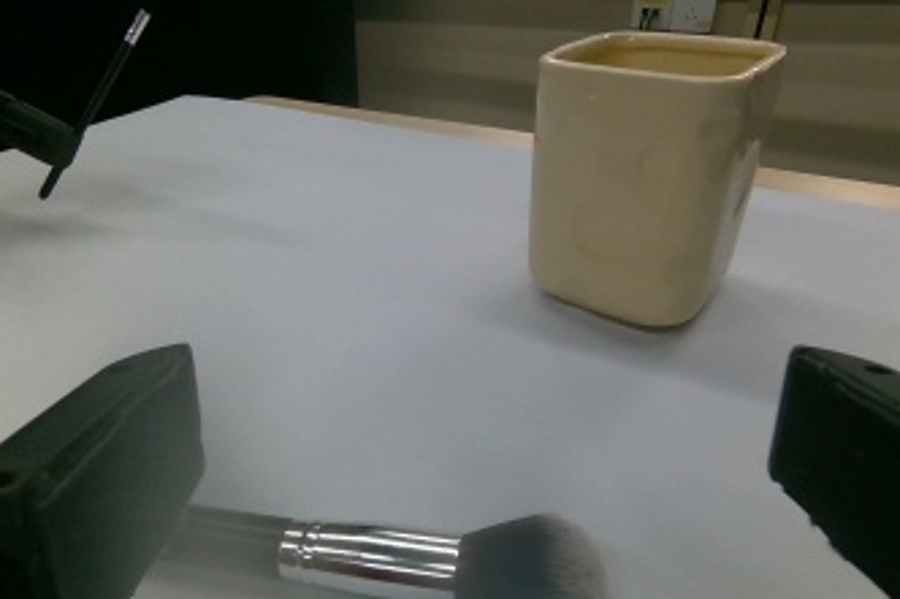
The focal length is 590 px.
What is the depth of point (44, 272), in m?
0.336
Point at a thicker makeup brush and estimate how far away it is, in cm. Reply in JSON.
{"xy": [516, 575], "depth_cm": 14.5}
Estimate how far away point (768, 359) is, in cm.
24.3
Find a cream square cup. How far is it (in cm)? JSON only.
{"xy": [651, 101], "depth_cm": 20.8}
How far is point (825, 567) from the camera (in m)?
0.166
